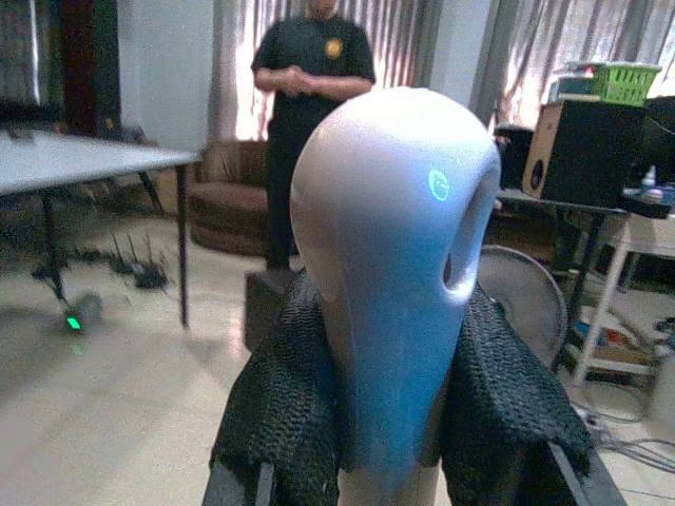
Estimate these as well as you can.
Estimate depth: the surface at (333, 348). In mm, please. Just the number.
64
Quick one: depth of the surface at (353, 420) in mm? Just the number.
67
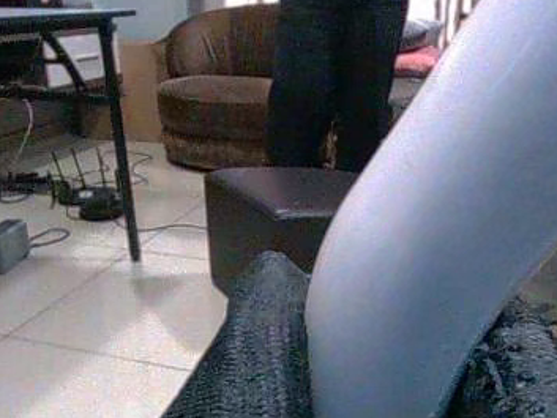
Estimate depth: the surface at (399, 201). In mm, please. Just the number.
68
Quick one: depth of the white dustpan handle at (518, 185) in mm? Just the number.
62
